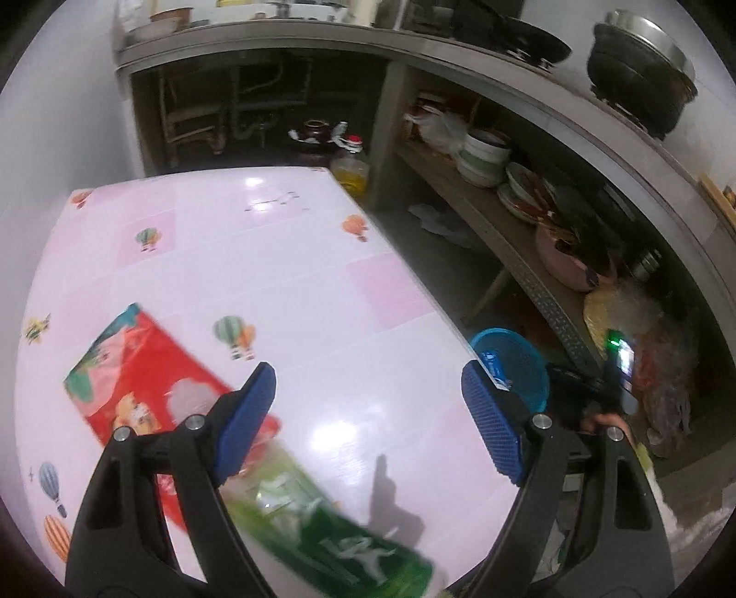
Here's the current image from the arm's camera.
The depth of pixel (x=264, y=132) is 121 cm.
The z-distance from the camera to pixel (x=368, y=185) is 115 cm.
Pixel (x=228, y=146) appears at a camera distance of 122 cm.
